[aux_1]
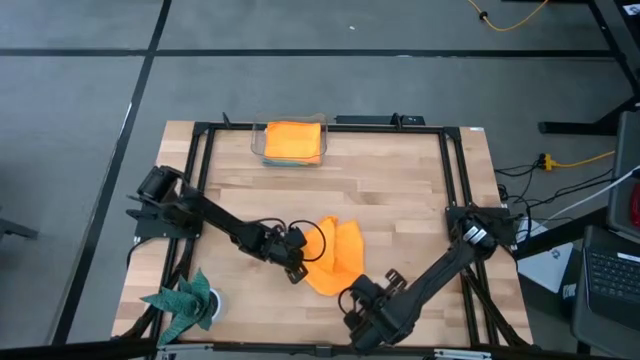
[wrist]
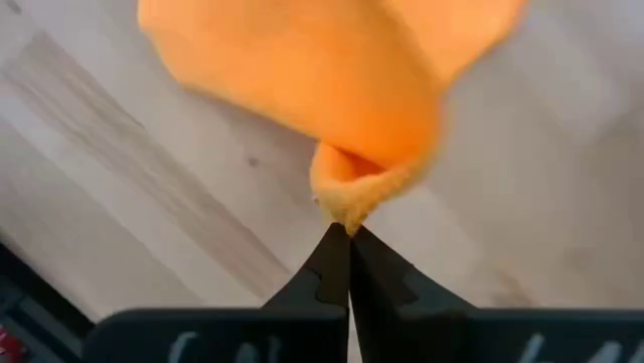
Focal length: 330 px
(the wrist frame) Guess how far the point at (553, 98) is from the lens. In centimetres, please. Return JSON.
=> {"result_cm": 21}
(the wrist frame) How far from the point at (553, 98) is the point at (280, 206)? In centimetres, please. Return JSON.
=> {"result_cm": 19}
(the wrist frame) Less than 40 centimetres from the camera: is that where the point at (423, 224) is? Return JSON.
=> {"result": true}
